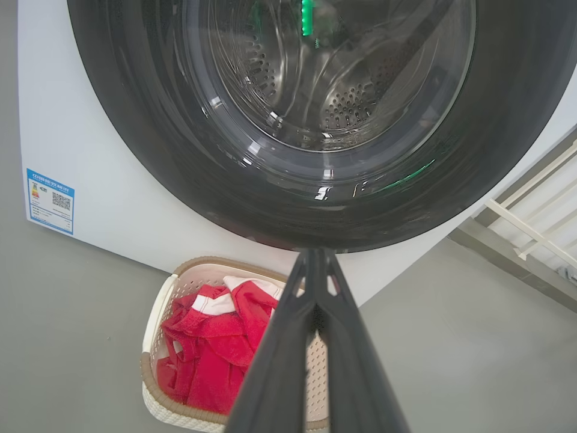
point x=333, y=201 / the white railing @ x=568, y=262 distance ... 173 cm.
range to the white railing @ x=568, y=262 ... 138 cm.
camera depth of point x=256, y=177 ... 39 cm.
